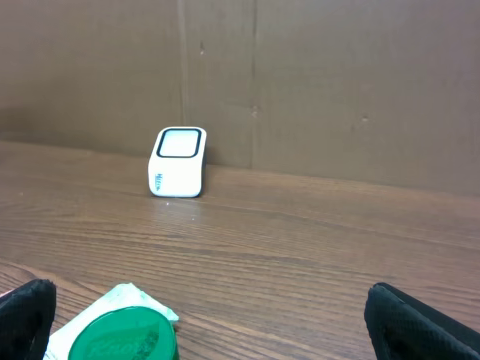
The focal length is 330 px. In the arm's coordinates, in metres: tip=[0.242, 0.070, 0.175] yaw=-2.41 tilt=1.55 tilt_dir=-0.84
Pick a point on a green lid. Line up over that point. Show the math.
Green lid: at (129, 334)
Going straight down, the gripper lands: below the picture
Gap right in the picture ≈ -0.056 m
Gap up in the picture ≈ 0.074 m
Picture right, in the arm's axes = (cos(yaw), sin(yaw)) = (cos(-2.41), sin(-2.41)) = (-0.744, -0.668)
Picture up, in the arm's axes = (-sin(yaw), cos(yaw)) = (0.668, -0.744)
Move = gap right × picture right + gap up × picture up = -0.056 × (-0.744, -0.668) + 0.074 × (0.668, -0.744) = (0.091, -0.018) m
Target = tip + move = (0.242, 0.070) + (0.091, -0.018) = (0.333, 0.052) m
Length of the move = √(0.091² + (-0.018)²) = 0.093 m
Already lined up (within 0.02 m)? 0.093 ≥ 0.02, so no
